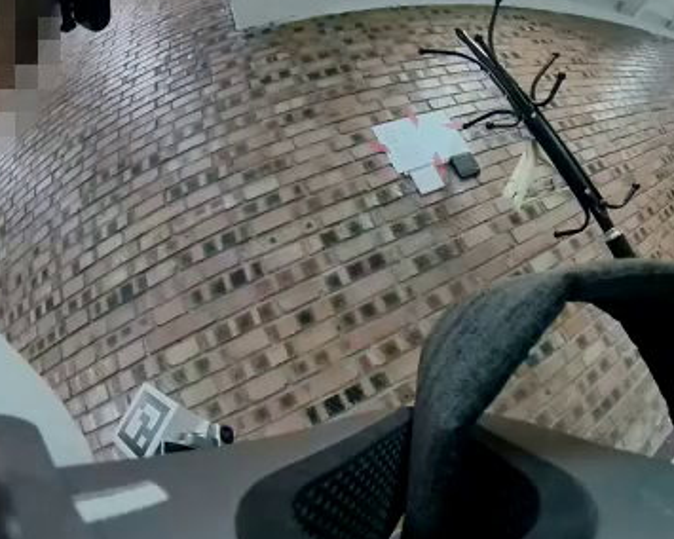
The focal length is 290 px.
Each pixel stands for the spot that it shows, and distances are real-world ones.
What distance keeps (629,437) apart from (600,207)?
2.851 feet

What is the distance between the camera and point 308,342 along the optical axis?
2.554 feet

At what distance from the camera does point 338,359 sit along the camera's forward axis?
76.0cm

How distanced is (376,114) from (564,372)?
1.102 meters

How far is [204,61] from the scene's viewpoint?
1.124m

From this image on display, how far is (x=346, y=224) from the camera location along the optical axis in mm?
858

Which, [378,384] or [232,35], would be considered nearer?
[378,384]

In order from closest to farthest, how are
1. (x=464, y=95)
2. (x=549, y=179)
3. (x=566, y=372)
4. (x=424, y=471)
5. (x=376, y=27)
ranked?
(x=424, y=471) → (x=566, y=372) → (x=549, y=179) → (x=464, y=95) → (x=376, y=27)

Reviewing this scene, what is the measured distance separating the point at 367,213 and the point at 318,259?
20.1 cm

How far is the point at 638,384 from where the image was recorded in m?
0.611

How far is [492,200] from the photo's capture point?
840 mm

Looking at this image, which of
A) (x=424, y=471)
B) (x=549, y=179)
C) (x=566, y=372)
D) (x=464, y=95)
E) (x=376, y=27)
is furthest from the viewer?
(x=376, y=27)

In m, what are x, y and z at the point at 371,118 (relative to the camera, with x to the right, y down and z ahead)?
(0.098, -0.539, 0.962)

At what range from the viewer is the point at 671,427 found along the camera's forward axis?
20.83 inches

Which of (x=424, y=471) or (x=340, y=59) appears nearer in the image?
(x=424, y=471)

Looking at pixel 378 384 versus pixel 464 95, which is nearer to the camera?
pixel 378 384

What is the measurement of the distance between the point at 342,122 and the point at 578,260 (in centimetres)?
97.4

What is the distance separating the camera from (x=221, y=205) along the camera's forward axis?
0.911 m

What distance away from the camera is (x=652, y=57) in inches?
43.48

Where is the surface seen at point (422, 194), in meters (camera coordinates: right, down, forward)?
(0.261, -0.241, 0.864)

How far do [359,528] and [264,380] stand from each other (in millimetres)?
745

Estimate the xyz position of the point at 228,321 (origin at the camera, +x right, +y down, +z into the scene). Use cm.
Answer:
(-30.2, 14.1, 81.3)

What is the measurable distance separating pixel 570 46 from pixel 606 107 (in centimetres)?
53.7
